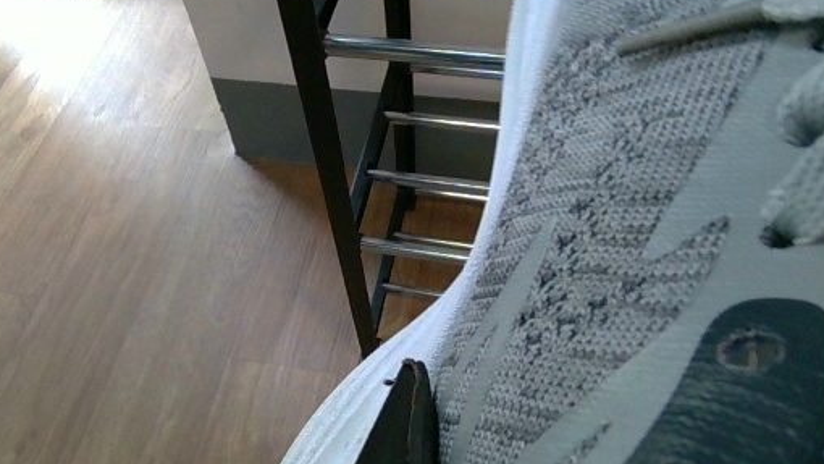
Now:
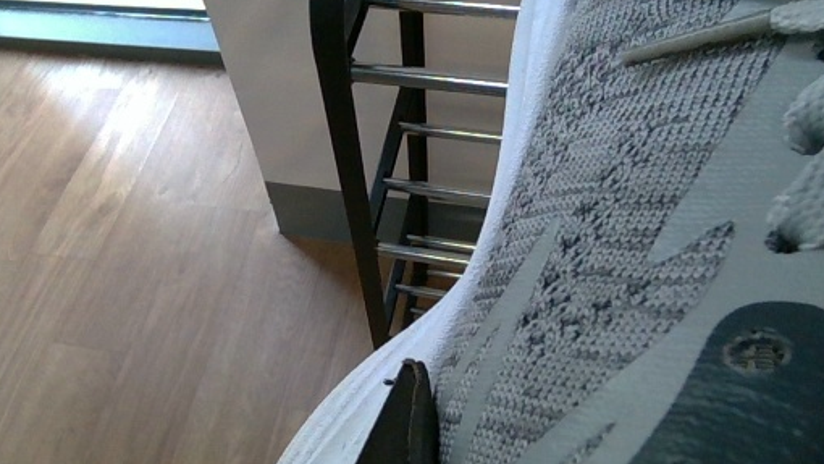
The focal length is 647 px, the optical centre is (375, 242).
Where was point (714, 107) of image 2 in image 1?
moved
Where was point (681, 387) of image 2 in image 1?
on the gripper
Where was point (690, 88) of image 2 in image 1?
moved
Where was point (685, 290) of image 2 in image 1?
on the gripper
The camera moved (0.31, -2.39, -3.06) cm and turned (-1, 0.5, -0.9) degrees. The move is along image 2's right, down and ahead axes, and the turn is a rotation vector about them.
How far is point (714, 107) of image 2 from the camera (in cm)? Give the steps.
In image 1: it moved, so can't triangulate
Depth by eye ≈ 7.7 cm
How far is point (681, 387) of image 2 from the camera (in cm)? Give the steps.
In image 1: it moves with the camera, so can't triangulate
Depth by eye ≈ 6.1 cm
